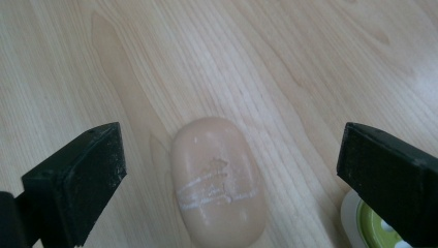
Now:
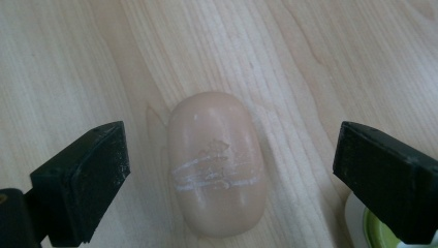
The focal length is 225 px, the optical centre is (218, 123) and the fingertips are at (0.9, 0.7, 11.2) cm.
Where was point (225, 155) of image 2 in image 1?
[225, 171]
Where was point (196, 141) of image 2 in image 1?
[198, 161]
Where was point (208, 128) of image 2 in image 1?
[207, 149]
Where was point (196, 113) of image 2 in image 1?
[196, 136]
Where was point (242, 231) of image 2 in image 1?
[247, 245]
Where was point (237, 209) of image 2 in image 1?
[240, 222]
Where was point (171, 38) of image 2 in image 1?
[169, 74]
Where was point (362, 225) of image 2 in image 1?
[357, 227]
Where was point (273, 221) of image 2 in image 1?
[275, 234]
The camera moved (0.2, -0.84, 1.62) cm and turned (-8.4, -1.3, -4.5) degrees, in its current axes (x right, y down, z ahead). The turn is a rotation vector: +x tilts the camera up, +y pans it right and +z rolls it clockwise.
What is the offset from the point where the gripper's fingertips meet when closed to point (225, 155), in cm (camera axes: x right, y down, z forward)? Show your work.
Match in image 1: (225, 171)
Lens distortion: small
With the camera's turn undone = (225, 171) rotated by (8.4, 1.3, 4.5) degrees = (227, 138)
Shift in y = 138 - 155 = -17 px
Pixels from centre = 138 - 123 = 15 px
Depth = (focal length × move down - pixels from centre × move ahead) / shift = (225 × (-0.84) - 15 × 1.62) / (-17) = (-189 - 24.3) / (-17) = -213.3 / (-17) = 12.5 cm
Right of the camera = (x - centre x) × depth / focal length = (225 - 218) × 12.5 / 225 = 0.4 cm
Down from the camera = (y - centre y) × depth / focal length = (155 - 123) × 12.5 / 225 = 1.8 cm
From the fingertips = (right, down, depth) - fingertips = (0.4, 1.8, 12.5) - (0.9, 0.7, 11.2) = (-0.5, 1.1, 1.3) cm
Would closing now pinch that exact spot? maybe
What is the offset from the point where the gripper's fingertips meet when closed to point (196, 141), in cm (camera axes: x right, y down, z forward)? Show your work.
Match in image 1: (198, 161)
Lens distortion: small
With the camera's turn undone = (198, 161) rotated by (8.4, 1.3, 4.5) degrees = (202, 126)
Shift in y = 126 - 141 = -15 px
Pixels from centre = 126 - 123 = 3 px
Depth = (focal length × move down - pixels from centre × move ahead) / shift = (225 × (-0.84) - 3 × 1.62) / (-15) = (-189 - 4.86) / (-15) = -193.86 / (-15) = 12.9 cm
Right of the camera = (x - centre x) × depth / focal length = (196 - 218) × 12.9 / 225 = -1.3 cm
Down from the camera = (y - centre y) × depth / focal length = (141 - 123) × 12.9 / 225 = 1.0 cm
From the fingertips = (right, down, depth) - fingertips = (-1.3, 1.0, 12.9) - (0.9, 0.7, 11.2) = (-2.2, 0.3, 1.7) cm
Would closing now pinch that exact spot? maybe
